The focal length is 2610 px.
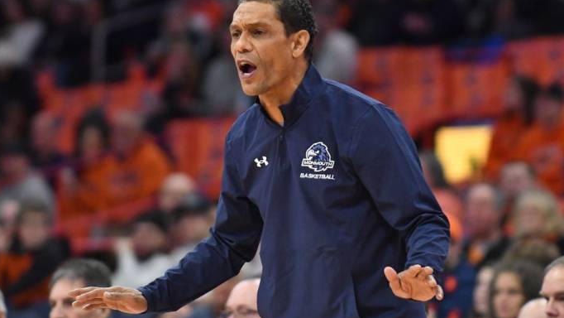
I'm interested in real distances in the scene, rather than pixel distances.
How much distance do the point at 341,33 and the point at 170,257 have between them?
18.4 ft

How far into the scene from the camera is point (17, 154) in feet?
79.4

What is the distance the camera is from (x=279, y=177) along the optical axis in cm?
892

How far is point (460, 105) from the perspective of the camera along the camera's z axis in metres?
24.1

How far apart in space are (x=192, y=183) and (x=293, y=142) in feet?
44.7

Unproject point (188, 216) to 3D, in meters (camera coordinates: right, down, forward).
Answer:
(-0.70, 0.44, 19.77)

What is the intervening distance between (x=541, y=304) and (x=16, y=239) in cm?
830

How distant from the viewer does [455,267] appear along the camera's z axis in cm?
1636

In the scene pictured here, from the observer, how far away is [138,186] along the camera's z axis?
23.9 m

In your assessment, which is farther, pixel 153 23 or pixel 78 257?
pixel 153 23

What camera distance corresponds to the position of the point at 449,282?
16.3 meters

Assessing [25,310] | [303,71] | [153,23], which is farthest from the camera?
[153,23]

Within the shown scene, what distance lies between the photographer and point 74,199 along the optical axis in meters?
24.4

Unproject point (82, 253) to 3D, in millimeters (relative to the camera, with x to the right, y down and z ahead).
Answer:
(-1600, 759, 20907)

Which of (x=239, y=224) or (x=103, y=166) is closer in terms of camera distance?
(x=239, y=224)

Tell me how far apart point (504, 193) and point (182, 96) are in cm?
711

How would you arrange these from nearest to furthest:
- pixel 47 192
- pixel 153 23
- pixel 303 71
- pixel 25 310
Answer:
pixel 303 71, pixel 25 310, pixel 47 192, pixel 153 23

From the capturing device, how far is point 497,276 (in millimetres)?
13853

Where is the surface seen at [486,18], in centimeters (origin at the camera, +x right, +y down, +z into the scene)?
(195, -133, 2483)

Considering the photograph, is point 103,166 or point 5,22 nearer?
point 103,166

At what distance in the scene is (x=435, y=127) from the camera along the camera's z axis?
2384cm

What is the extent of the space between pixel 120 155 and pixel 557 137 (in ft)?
15.5

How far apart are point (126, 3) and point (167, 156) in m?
5.28
